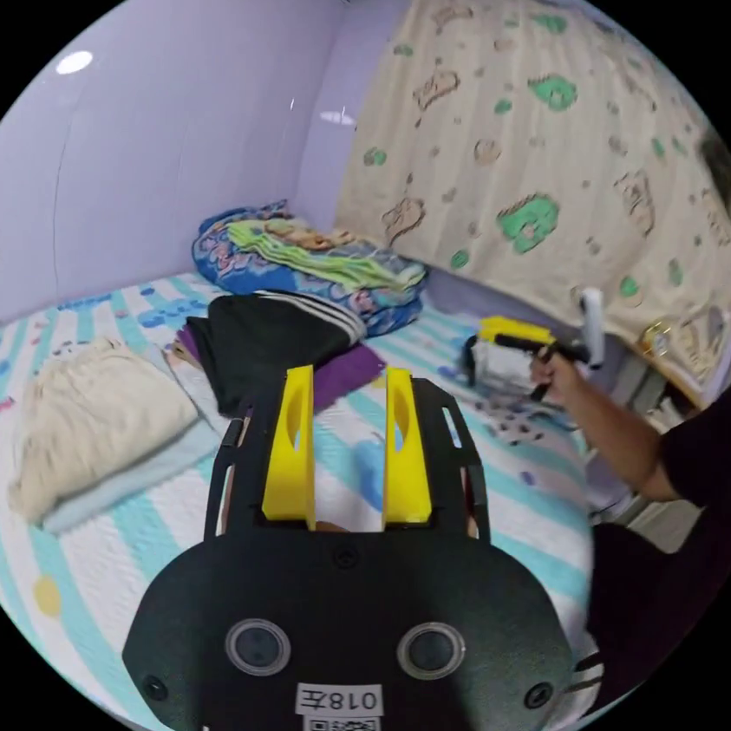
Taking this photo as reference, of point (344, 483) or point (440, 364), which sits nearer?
point (344, 483)

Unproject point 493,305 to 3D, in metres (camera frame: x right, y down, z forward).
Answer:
(0.609, -0.282, 1.051)

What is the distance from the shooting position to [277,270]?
83.5 centimetres

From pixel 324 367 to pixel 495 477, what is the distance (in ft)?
1.38

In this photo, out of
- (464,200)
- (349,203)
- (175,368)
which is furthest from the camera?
(349,203)

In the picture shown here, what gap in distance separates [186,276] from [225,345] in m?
0.93

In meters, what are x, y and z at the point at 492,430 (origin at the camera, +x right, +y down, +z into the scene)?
(0.325, 0.164, 0.565)

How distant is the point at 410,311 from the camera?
105.4 cm

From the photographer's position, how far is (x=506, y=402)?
2.219 ft

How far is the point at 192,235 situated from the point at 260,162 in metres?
0.61

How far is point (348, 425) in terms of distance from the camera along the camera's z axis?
46.7 cm

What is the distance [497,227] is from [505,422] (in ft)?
2.54

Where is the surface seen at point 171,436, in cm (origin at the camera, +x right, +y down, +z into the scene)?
(-28.6, 10.6, 28.1)

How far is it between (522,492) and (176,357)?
0.82m

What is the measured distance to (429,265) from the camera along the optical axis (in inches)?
45.79

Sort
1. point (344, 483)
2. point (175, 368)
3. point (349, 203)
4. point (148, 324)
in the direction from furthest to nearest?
point (349, 203), point (148, 324), point (175, 368), point (344, 483)

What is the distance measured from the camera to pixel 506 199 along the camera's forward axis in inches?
30.40

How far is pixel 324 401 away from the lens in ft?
1.53

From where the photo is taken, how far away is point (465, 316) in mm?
1163

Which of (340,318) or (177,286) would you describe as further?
(177,286)

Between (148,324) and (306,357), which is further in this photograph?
(148,324)

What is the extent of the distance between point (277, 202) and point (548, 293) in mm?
1558

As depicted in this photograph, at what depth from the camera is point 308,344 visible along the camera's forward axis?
0.49 metres
